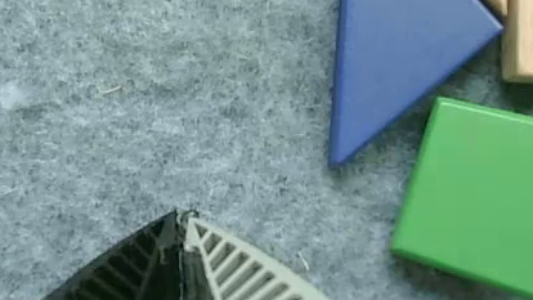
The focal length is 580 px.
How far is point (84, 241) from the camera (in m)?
0.14
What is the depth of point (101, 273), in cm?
10.7
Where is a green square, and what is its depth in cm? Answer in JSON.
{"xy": [509, 192], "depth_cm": 11.5}
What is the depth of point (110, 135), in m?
0.14
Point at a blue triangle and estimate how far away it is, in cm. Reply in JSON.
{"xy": [411, 22], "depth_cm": 12.4}
